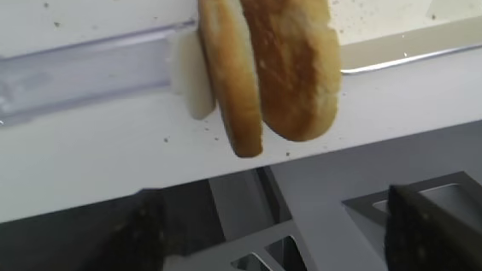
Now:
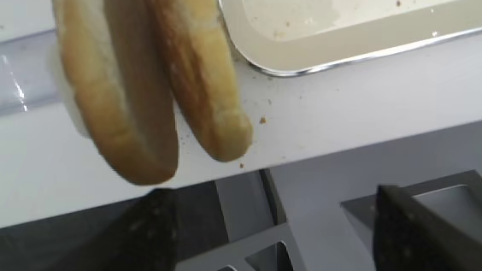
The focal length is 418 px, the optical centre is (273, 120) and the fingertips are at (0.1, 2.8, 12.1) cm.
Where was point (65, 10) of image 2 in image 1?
[218, 13]
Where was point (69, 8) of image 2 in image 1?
[222, 12]
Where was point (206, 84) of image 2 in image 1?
[316, 72]
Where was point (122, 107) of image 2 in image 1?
[255, 89]
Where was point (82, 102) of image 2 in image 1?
[228, 82]
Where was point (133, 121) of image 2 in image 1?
[259, 101]
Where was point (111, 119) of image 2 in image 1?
[248, 97]
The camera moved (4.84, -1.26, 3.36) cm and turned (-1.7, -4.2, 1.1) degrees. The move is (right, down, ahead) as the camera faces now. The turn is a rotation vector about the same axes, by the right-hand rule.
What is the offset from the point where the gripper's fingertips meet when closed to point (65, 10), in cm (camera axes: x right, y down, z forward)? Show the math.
Match in image 1: (218, 13)
Lens distortion: small
With the camera's turn undone = (218, 13) rotated by (1.7, 4.2, -1.1) degrees = (246, 1)
Parallax in x = 246 - 65 = 181 px
Pixels from centre = 246 - 273 = -27 px
Depth = (focal length * move right - pixels from centre * move ahead) / parallax = (418 * 4.84 - (-27) * 3.36) / 181 = (2023.12 - (-90.72)) / 181 = 2113.84 / 181 = 11.7 cm
Right of the camera = (x - centre x) * depth / focal length = (65 - 273) * 11.7 / 418 = -5.8 cm
Down from the camera = (y - centre y) * depth / focal length = (10 - 120) * 11.7 / 418 = -3.1 cm
Offset = (right, down, depth) - fingertips = (-5.8, -3.1, 11.7) - (0.1, 2.8, 12.1) = (-5.9, -5.9, -0.4) cm
Between the fingers? no
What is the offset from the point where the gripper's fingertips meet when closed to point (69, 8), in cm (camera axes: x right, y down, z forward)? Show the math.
Match in image 1: (222, 12)
Lens distortion: small
With the camera's turn undone = (222, 12) rotated by (1.7, 4.2, -1.1) degrees = (250, 0)
Parallax in x = 250 - 69 = 181 px
Pixels from centre = 250 - 273 = -23 px
Depth = (focal length * move right - pixels from centre * move ahead) / parallax = (418 * 4.84 - (-23) * 3.36) / 181 = (2023.12 - (-77.28)) / 181 = 2100.4 / 181 = 11.6 cm
Right of the camera = (x - centre x) * depth / focal length = (69 - 273) * 11.6 / 418 = -5.7 cm
Down from the camera = (y - centre y) * depth / focal length = (8 - 120) * 11.6 / 418 = -3.1 cm
Offset = (right, down, depth) - fingertips = (-5.7, -3.1, 11.6) - (0.1, 2.8, 12.1) = (-5.8, -5.9, -0.5) cm
Between the fingers? no
